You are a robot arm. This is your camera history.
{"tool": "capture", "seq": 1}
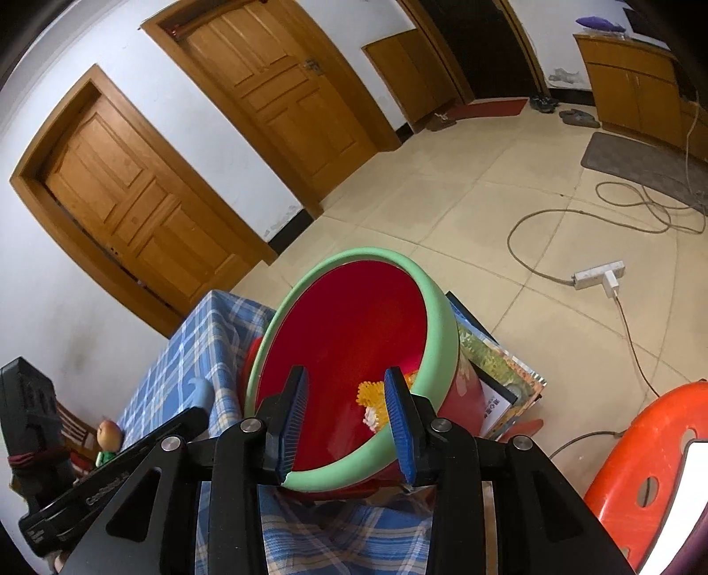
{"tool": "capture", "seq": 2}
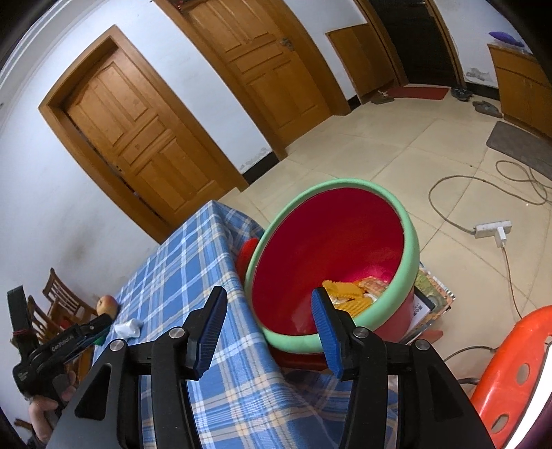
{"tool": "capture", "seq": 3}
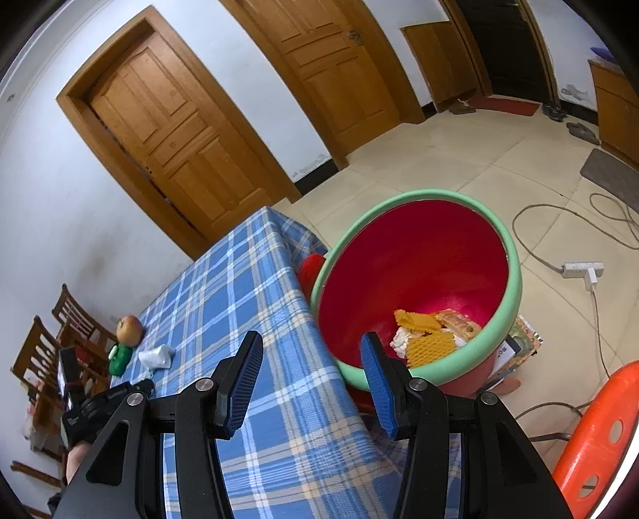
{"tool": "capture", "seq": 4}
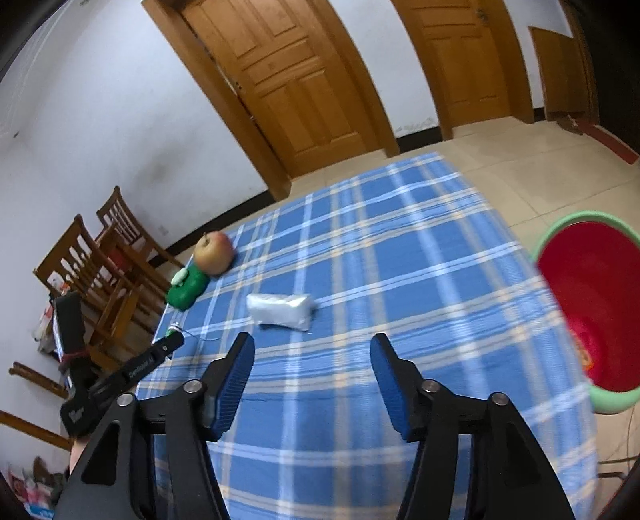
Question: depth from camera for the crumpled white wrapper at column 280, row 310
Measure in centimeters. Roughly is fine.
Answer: 24cm

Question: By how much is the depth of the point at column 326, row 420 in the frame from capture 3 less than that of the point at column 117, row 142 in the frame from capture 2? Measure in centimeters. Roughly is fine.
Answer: 128cm

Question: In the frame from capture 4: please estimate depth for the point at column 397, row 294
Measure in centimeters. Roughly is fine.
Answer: 22cm

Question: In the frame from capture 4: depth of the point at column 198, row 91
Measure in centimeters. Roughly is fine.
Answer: 115cm

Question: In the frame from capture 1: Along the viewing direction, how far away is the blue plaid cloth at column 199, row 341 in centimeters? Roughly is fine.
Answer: 38cm

